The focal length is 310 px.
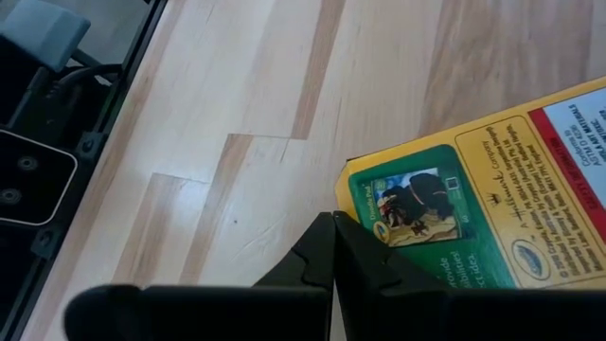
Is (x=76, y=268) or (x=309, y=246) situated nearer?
(x=309, y=246)

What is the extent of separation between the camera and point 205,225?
5.55 inches

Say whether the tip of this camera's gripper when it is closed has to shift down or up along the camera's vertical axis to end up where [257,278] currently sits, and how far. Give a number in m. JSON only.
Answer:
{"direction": "down", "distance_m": 0.023}

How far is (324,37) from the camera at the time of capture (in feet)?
0.480

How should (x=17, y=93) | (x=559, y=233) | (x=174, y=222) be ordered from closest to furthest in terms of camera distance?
(x=559, y=233) → (x=174, y=222) → (x=17, y=93)

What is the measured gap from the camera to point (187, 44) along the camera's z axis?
192mm

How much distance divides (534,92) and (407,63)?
0.045 metres

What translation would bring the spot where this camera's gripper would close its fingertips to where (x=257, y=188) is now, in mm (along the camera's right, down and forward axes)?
(-31, -12, 26)

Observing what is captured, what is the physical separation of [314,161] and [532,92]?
8.0 cm

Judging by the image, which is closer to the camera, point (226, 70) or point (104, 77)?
point (226, 70)

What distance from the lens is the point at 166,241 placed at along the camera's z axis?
0.148 metres

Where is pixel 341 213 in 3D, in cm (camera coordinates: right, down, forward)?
(1.2, 1.4, 10.3)

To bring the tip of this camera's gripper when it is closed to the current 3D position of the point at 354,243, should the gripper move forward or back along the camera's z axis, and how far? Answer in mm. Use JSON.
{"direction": "back", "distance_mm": 32}

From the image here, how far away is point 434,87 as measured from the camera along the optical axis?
116 millimetres

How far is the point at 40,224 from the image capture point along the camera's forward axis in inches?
6.59

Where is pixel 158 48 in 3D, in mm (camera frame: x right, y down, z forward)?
(-97, -83, 204)

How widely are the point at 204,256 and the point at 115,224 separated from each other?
0.068 metres

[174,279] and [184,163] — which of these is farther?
[184,163]

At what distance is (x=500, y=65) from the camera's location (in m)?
0.108

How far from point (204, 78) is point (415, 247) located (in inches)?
5.74

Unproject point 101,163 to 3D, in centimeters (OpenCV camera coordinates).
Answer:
(-12.6, -0.6, 18.9)

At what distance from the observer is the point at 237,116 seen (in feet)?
0.505

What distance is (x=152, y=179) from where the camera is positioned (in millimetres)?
166

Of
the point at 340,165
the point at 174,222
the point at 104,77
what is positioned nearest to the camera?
the point at 340,165

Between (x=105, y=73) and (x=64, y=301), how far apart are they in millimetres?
146

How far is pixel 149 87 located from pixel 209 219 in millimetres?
107

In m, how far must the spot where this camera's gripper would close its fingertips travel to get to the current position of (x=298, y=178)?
0.028
